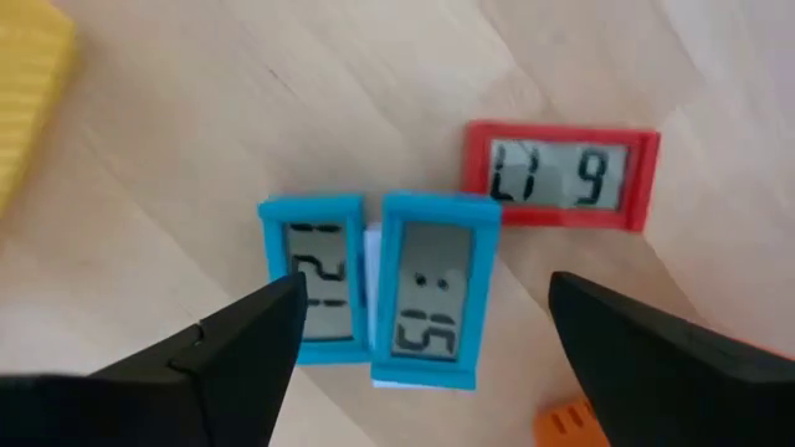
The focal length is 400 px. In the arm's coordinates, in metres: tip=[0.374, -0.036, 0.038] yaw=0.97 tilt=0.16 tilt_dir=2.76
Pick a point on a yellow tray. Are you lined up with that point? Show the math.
Yellow tray: pixel (29, 91)
Where the gripper would land: (432, 265)
Error right in the image ≈ -0.119 m
Error up in the image ≈ 0.054 m
Image right, in the arm's axes = (cos(yaw), sin(yaw)) = (cos(0.97), sin(0.97)) = (0.565, 0.825)
Image up, in the arm's axes = (-sin(yaw), cos(yaw)) = (-0.825, 0.565)
Move = error right * image right + error up * image up = -0.119 * (0.565, 0.825) + 0.054 * (-0.825, 0.565) = (-0.112, -0.068) m
New position = tip + move = (0.374, -0.036) + (-0.112, -0.068) = (0.262, -0.104) m
Distance to move = sqrt((-0.112)^2 + (-0.068)^2) = 0.131 m
Lined up (within 0.02 m)? 0.131 >= 0.02, so no
